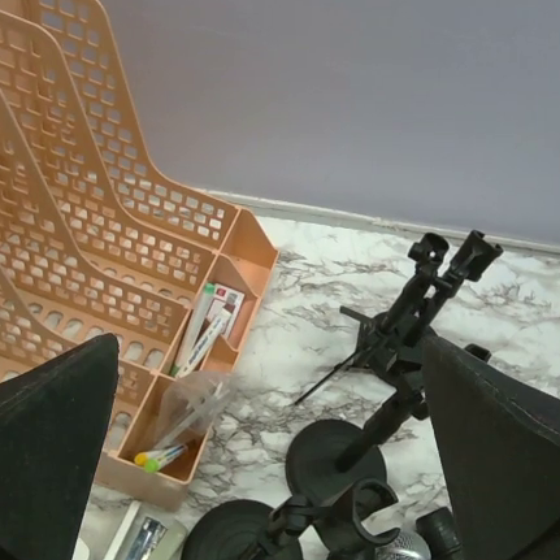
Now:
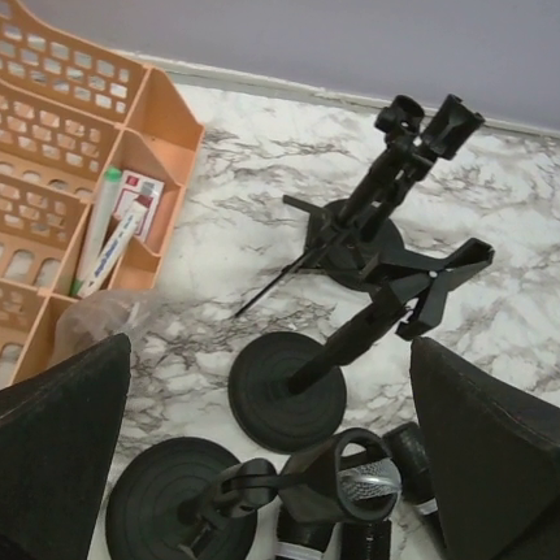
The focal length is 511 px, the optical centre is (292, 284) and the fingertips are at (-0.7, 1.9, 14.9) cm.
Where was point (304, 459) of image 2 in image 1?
[332, 496]
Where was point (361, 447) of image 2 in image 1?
[376, 494]
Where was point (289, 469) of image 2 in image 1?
[322, 504]
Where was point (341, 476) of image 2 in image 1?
[360, 514]
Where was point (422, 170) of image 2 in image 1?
[445, 291]
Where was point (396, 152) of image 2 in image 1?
[422, 277]
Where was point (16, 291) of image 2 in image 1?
[134, 370]
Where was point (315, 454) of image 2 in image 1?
[340, 492]
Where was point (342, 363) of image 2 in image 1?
[377, 443]
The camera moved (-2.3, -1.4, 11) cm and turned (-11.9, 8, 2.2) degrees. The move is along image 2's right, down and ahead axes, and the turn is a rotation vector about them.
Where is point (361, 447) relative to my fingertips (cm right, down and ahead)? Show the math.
Match in image 1: (376, 494)
Lens distortion: small
Without the rotation = (376, 494) rotated by (11.9, -8, -2.2) degrees = (306, 374)
Parallax in y = 374 − 447 = -73 px
Pixels from centre = 374 − 284 = 90 px
Depth = (focal length × move down − pixels from centre × move ahead) / parallax = (511 × (-1.4) − 90 × 11) / (-73) = (-715.4 − 990) / (-73) = -1705.4 / (-73) = 23.4 cm
Right of the camera = (x − centre x) × depth / focal length = (361 − 292) × 23.4 / 511 = 3.2 cm
Down from the camera = (y − centre y) × depth / focal length = (447 − 284) × 23.4 / 511 = 7.5 cm
From the fingertips = (right, down, depth) − fingertips = (3.2, 7.5, 23.4) − (-0.7, 1.9, 14.9) = (3.9, 5.6, 8.5) cm
If I closed now, would that point be between the fingertips? no
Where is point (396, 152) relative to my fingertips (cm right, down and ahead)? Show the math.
Match in image 1: (422, 277)
Lens distortion: small
Without the rotation = (422, 277) rotated by (11.9, -8, -2.2) degrees = (348, 167)
Parallax in x = 348 − 396 = -48 px
Pixels from centre = 348 − 292 = 56 px
Depth = (focal length × move right − pixels from centre × move ahead) / parallax = (511 × (-2.3) − 56 × 11) / (-48) = (-1175.3 − 616) / (-48) = -1791.3 / (-48) = 37.3 cm
Right of the camera = (x − centre x) × depth / focal length = (396 − 292) × 37.3 / 511 = 7.6 cm
Down from the camera = (y − centre y) × depth / focal length = (152 − 284) × 37.3 / 511 = -9.6 cm
From the fingertips = (right, down, depth) − fingertips = (7.6, -9.6, 37.3) − (-0.7, 1.9, 14.9) = (8.3, -11.5, 22.4) cm
If I closed now, would that point be between the fingertips? no
